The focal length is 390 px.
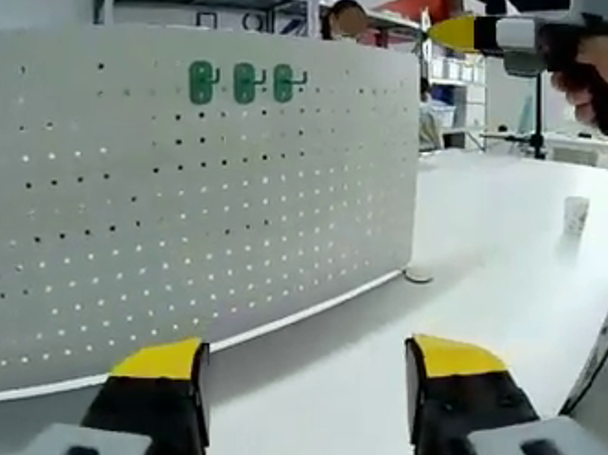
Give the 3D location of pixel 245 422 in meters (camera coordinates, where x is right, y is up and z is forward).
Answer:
(-0.056, -0.194, 0.345)

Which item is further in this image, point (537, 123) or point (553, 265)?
point (537, 123)

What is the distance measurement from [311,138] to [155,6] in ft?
8.83

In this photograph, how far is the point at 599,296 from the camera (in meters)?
0.50

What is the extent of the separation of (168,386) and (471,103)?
4.76m

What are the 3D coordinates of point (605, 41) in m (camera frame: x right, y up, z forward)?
(0.204, 0.113, 0.179)

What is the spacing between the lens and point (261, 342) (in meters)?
0.48

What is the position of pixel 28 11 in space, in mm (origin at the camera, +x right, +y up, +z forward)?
(-1895, 1356, 1833)

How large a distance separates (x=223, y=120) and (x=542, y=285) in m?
0.57

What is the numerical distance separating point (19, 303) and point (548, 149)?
385.9 centimetres

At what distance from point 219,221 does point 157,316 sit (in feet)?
0.42

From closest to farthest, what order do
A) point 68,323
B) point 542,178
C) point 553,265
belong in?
point 68,323
point 553,265
point 542,178

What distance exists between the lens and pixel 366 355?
45.2 centimetres

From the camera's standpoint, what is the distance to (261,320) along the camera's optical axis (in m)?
0.49

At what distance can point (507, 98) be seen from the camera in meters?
4.67

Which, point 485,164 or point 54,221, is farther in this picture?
point 485,164

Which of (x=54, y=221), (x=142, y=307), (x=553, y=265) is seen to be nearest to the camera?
(x=54, y=221)

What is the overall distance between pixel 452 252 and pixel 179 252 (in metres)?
0.55

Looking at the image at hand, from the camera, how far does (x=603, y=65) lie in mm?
187

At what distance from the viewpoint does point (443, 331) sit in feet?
1.60

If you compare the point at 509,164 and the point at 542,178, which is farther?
the point at 509,164

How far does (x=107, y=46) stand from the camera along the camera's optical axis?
0.29 meters

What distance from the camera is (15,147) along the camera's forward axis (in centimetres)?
26.8
